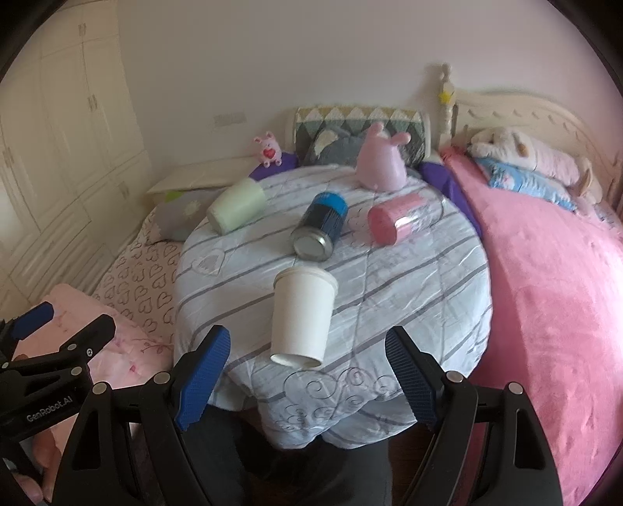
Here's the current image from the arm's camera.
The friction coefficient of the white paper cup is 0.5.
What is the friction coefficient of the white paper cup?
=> The friction coefficient of the white paper cup is 0.5.
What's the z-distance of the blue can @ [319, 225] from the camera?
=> Around 327 millimeters.
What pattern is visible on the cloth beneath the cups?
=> Grey stripes on white
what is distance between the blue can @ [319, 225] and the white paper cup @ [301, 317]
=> Around 147 millimeters.
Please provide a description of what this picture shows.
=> A black two-fingered gripper is positioned before a round, cloth-covered table holding a white paper cup and several other containers, with a pink-covered bed to the right and white cabinets to the left.
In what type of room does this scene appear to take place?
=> A bedroom
